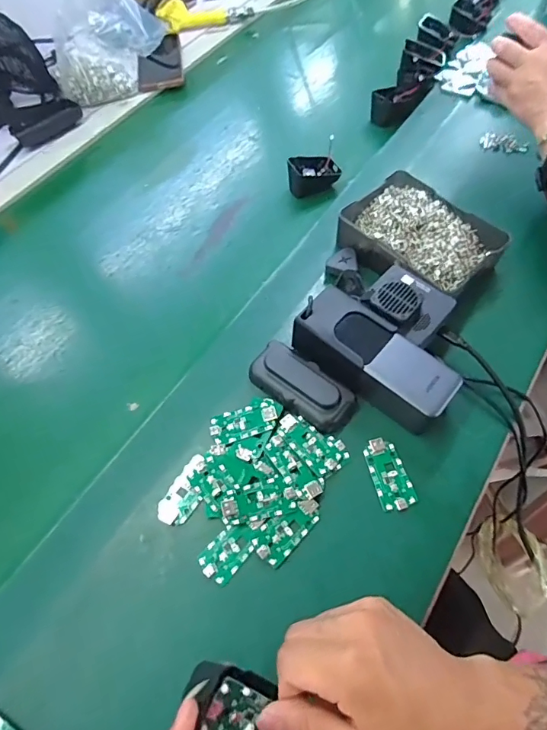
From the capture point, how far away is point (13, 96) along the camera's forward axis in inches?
30.73

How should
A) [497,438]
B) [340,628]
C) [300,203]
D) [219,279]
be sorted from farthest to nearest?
[300,203]
[219,279]
[497,438]
[340,628]

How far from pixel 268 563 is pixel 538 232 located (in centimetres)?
49.3

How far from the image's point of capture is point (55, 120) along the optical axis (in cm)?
71.5

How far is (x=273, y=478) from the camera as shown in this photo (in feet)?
1.31

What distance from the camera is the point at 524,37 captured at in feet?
1.60

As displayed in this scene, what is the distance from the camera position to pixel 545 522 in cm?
80.5

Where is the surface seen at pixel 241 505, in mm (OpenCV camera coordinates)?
(-27, 121, 389)

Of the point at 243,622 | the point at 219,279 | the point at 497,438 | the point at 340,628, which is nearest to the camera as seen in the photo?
the point at 340,628

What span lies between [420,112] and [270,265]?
38.1 centimetres

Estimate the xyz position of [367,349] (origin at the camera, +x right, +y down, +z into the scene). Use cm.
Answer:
(8.6, -1.4, 41.5)

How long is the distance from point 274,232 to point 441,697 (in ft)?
1.57

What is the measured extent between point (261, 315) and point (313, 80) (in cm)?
77.1

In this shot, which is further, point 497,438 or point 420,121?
point 420,121

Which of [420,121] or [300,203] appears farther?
[420,121]

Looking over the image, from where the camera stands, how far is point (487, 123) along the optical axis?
0.67 meters

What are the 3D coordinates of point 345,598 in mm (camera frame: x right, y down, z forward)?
(59, 191, 369)

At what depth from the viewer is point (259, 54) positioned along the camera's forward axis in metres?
0.85

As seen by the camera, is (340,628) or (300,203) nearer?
(340,628)

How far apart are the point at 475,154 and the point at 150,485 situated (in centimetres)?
61.2

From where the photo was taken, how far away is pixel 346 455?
416 mm

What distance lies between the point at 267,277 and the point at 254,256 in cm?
3.6

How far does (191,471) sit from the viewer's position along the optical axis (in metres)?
0.41
